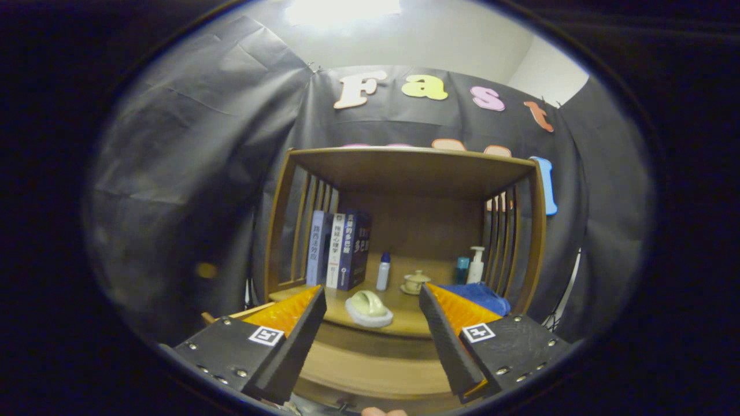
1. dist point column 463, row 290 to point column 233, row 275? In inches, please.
30.8 inches
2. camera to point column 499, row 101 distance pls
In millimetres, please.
748 millimetres
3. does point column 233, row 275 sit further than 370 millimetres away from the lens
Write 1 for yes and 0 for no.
1
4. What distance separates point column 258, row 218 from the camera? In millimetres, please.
675 millimetres
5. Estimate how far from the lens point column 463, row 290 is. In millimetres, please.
402 millimetres
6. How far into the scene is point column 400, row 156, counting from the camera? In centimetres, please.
38.5 centimetres
